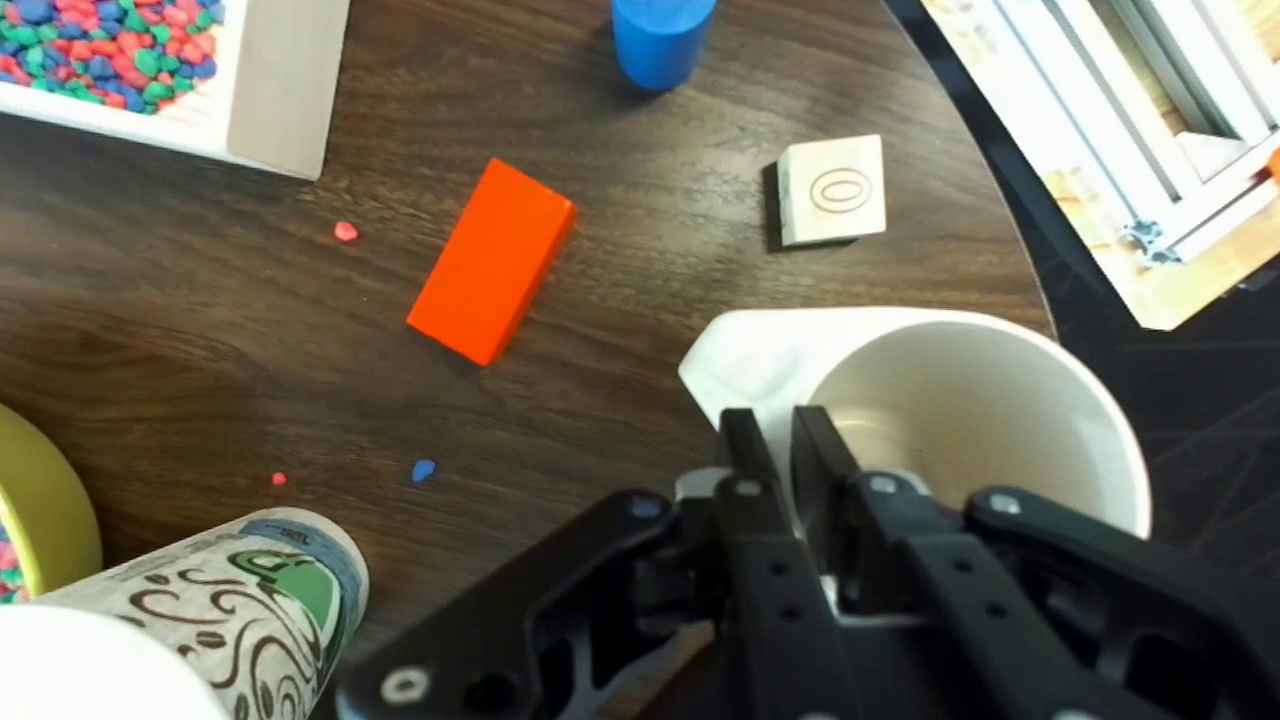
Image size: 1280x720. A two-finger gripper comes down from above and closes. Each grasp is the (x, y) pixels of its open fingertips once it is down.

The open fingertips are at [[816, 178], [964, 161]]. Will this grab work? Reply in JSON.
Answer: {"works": false, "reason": "finger_hits_object"}

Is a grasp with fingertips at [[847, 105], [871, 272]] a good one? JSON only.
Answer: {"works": true}

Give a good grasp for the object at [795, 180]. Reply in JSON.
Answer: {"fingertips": [[744, 206], [894, 186]]}

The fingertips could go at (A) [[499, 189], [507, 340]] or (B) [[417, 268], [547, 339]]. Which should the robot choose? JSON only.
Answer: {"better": "B", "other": "too_narrow"}

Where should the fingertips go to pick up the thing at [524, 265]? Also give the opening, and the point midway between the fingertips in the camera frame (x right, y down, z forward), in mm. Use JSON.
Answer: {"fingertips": [[436, 228], [569, 303]], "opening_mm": 52, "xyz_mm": [-49, -34, 253]}

